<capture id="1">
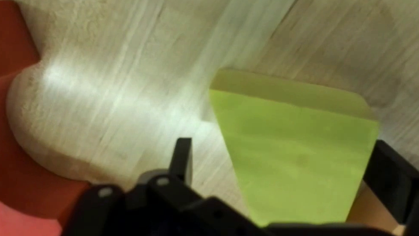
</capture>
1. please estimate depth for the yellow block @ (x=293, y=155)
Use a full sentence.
From the lens, the yellow block @ (x=293, y=155) is about 5.5 in away.
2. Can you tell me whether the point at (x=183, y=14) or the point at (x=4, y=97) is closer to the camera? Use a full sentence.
Of the point at (x=183, y=14) and the point at (x=4, y=97), nearest the camera position is the point at (x=183, y=14).
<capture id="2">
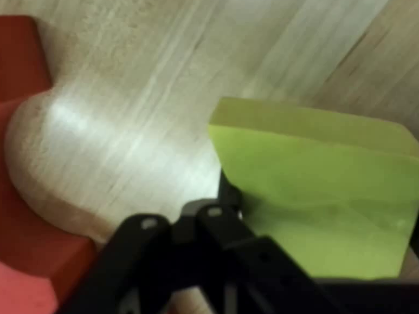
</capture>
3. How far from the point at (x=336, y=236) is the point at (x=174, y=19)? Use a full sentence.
Going straight from the point at (x=174, y=19) to the point at (x=336, y=236) covers 4.5 in.
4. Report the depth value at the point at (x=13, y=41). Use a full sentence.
The camera is separated from the point at (x=13, y=41) by 7.1 in.
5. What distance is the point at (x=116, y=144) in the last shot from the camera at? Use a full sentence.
The range from the camera to the point at (x=116, y=144) in the last shot is 8.1 in.
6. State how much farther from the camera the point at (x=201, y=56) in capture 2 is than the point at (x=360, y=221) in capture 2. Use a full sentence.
From the camera, the point at (x=201, y=56) in capture 2 is more distant than the point at (x=360, y=221) in capture 2 by 1.7 in.
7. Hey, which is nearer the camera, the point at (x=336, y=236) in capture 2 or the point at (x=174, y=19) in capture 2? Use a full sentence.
The nearer to the camera, of the point at (x=336, y=236) in capture 2 and the point at (x=174, y=19) in capture 2, is the point at (x=336, y=236) in capture 2.
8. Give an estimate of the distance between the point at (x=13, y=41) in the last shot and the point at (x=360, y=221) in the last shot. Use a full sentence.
As the crow flies, the point at (x=13, y=41) in the last shot to the point at (x=360, y=221) in the last shot is 6.3 in.
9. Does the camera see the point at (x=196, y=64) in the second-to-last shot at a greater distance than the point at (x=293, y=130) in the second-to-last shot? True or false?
true
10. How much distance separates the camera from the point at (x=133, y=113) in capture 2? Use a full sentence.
The distance from the camera to the point at (x=133, y=113) in capture 2 comes out to 7.8 in.
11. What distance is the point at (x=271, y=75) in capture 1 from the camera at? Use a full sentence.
The point at (x=271, y=75) in capture 1 has a depth from the camera of 6.6 in.
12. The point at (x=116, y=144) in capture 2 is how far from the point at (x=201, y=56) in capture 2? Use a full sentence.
Measured in 3D, the distance from the point at (x=201, y=56) in capture 2 to the point at (x=116, y=144) in capture 2 is 2.5 in.
